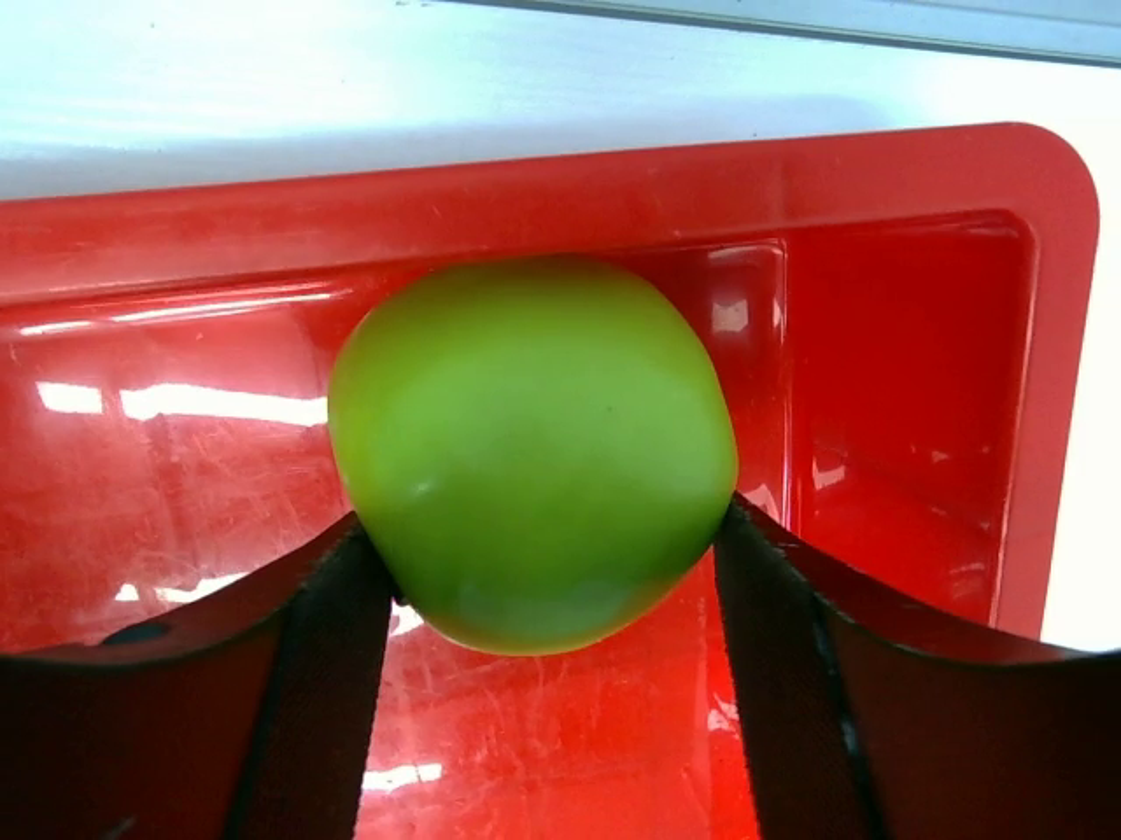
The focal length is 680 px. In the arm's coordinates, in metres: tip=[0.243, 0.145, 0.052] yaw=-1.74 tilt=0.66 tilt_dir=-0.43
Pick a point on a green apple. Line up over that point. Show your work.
Green apple: pixel (535, 445)
Where the gripper would land: (555, 497)
Gap right in the image ≈ -0.009 m
Gap up in the image ≈ 0.023 m
Image right, in the arm's axes = (cos(yaw), sin(yaw)) = (cos(-1.74), sin(-1.74)) = (-0.168, -0.986)
Image up, in the arm's axes = (-sin(yaw), cos(yaw)) = (0.986, -0.168)
Move = gap right · image right + gap up · image up = -0.009 · (-0.168, -0.986) + 0.023 · (0.986, -0.168) = (0.024, 0.005) m
New position = tip + move = (0.243, 0.145) + (0.024, 0.005) = (0.267, 0.150) m
Distance to move = √(0.024² + 0.005²) = 0.025 m
Already lined up (within 0.02 m)? 0.025 ≥ 0.02, so no
